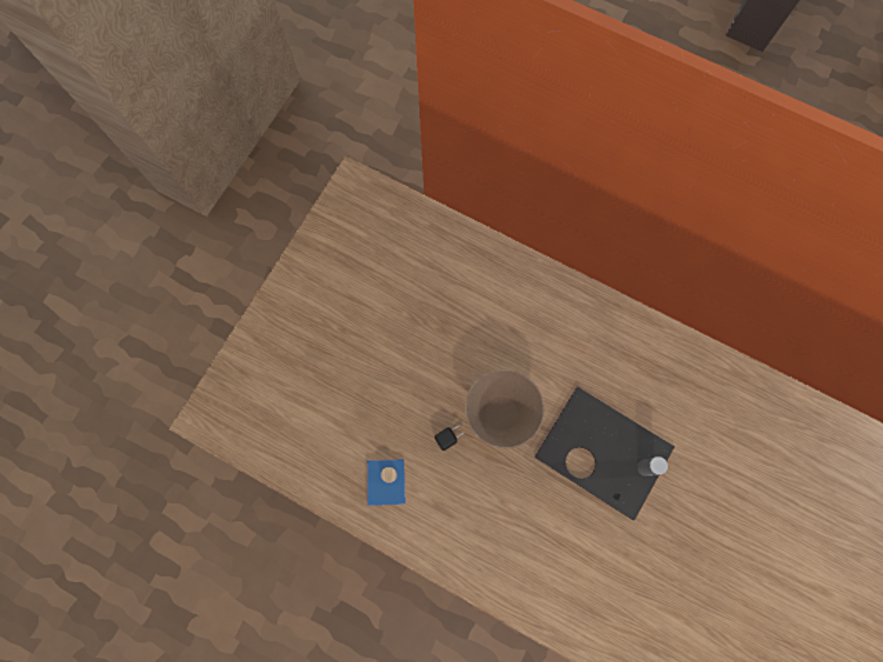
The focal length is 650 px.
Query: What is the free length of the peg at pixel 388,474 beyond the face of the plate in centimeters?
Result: 1.8
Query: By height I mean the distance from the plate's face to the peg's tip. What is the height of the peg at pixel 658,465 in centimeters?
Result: 6.3
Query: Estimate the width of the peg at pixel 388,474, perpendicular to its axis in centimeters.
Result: 2.2
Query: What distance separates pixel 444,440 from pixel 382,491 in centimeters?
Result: 11.9
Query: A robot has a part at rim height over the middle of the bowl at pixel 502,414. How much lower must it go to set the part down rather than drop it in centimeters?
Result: 5.5
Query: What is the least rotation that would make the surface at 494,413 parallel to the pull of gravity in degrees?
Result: 90
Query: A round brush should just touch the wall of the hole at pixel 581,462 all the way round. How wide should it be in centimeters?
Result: 4.6
